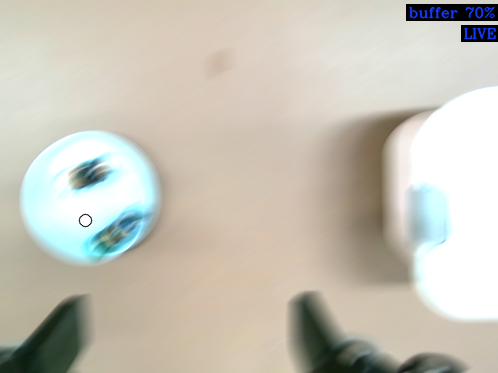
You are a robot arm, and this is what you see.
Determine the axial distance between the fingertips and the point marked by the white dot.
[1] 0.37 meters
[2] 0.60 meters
1
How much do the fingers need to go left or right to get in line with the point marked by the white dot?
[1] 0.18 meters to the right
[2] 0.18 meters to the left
2
